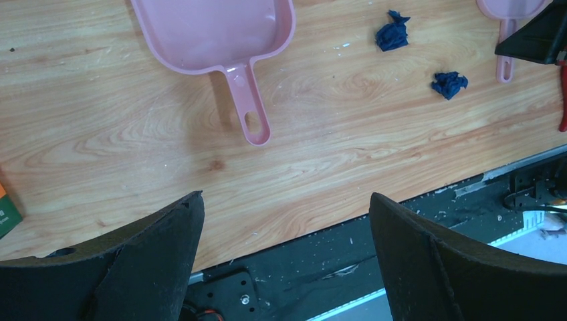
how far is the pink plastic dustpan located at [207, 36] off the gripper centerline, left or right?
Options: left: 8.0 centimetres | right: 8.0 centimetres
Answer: left: 8.0 centimetres
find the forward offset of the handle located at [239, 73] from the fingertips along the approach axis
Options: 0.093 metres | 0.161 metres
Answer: 0.161 metres
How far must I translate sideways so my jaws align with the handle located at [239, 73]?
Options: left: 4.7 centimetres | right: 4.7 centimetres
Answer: left: 4.7 centimetres
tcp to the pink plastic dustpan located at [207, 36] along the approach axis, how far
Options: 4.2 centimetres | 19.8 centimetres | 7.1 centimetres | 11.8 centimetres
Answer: 19.8 centimetres
